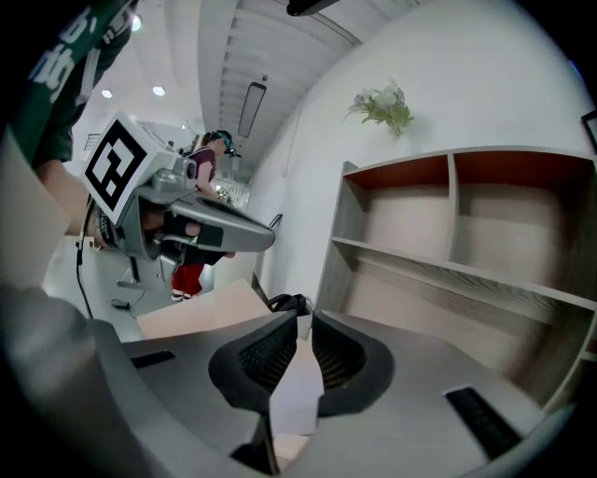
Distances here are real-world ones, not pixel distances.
The spot at pixel column 265, row 147 and the spot at pixel column 379, row 210 are 3140 millimetres apart.
The depth of the spot at pixel column 265, row 163 is 2436 millimetres.
In this image, the depth of the spot at pixel column 238, row 233 is roughly 124 millimetres.
The spot at pixel column 265, row 147 lies at roughly 2692 millimetres from the camera.
Looking at the spot at pixel column 376, row 217 and the spot at pixel column 251, row 152, the one further back is the spot at pixel column 251, row 152.
